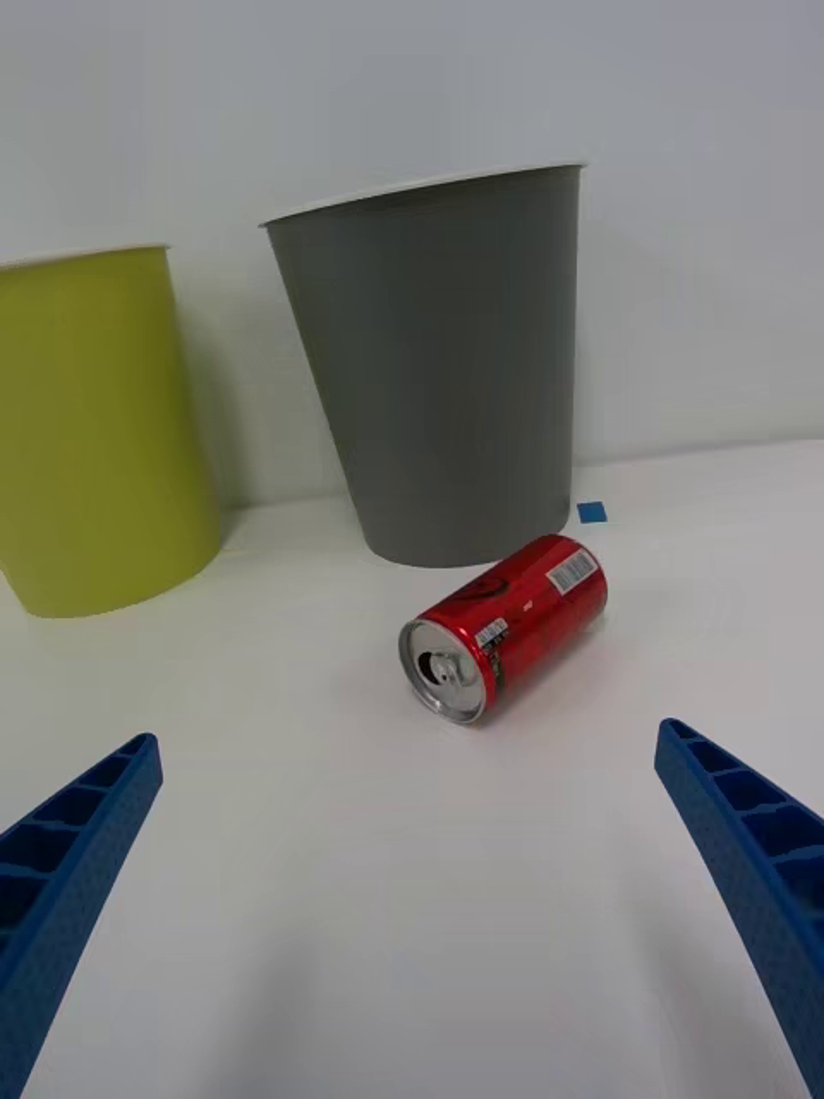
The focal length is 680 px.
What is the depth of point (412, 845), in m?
0.251
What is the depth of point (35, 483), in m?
0.416
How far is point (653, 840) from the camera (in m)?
0.236
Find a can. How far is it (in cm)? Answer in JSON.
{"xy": [459, 658], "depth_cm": 29.1}
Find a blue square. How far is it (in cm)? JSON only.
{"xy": [587, 512], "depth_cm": 50.0}
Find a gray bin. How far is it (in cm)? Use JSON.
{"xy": [442, 361], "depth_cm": 37.9}
